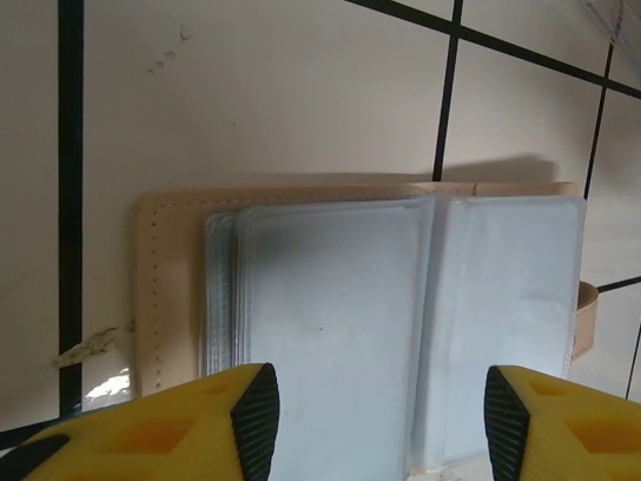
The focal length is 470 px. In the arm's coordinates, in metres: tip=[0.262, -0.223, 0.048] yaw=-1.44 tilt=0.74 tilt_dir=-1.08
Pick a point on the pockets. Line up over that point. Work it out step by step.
Pockets: pixel (389, 320)
Spot straight below the gripper: (302, 332)
Gap right in the picture ~ 0.028 m
Gap up in the picture ~ -0.005 m, after correcting for the viewing angle (in raw pixels, the point is above the landing spot)
Picture right, in the arm's axes = (cos(yaw), sin(yaw)) = (cos(-1.44), sin(-1.44)) = (0.130, -0.991)
Picture up, in the arm's axes = (-sin(yaw), cos(yaw)) = (0.991, 0.130)
Move = gap right * picture right + gap up * picture up = 0.028 * (0.130, -0.991) + (-0.005) * (0.991, 0.130) = (-0.001, -0.028) m
Goal = tip + move = (0.262, -0.223) + (-0.001, -0.028) = (0.261, -0.251) m
Length of the move = sqrt((-0.001)**2 + (-0.028)**2) = 0.028 m
Lined up already (within 0.02 m)? 0.028 >= 0.02, so no
